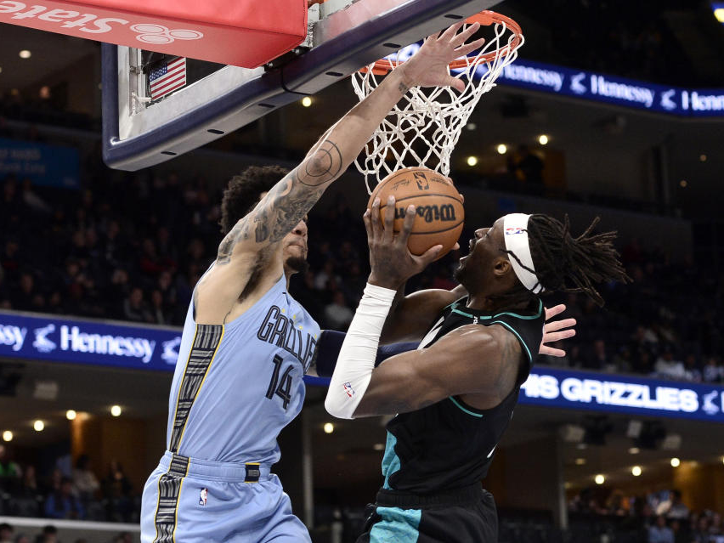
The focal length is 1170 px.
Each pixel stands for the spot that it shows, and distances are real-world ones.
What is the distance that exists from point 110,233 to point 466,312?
41.0 feet

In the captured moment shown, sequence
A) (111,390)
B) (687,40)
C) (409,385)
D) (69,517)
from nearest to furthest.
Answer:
(409,385), (69,517), (111,390), (687,40)

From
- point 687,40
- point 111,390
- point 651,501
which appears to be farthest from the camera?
point 687,40

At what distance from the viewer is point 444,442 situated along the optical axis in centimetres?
391

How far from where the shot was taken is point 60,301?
1399 centimetres

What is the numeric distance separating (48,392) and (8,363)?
3.61 ft

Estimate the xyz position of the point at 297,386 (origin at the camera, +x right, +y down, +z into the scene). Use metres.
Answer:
(-0.22, 0.40, 4.09)

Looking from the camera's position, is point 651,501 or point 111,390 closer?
point 111,390

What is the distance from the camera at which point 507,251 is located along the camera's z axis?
12.9 ft

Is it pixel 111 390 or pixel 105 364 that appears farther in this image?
pixel 111 390

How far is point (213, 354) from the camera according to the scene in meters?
3.94

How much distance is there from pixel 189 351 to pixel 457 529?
1079 millimetres

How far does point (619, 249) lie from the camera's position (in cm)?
2377

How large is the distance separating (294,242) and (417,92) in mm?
898

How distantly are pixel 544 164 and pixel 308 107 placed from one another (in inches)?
221

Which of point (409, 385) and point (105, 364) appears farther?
point (105, 364)

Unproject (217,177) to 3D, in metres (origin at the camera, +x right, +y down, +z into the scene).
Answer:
(-2.53, -1.65, 20.52)

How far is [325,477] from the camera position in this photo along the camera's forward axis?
80.7 ft

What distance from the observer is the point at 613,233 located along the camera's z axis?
160 inches

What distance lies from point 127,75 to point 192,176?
15.9 meters

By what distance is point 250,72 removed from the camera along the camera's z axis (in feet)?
13.2

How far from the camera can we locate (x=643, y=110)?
2311 cm

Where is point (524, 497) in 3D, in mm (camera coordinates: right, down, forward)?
(2881, 4002, 20743)
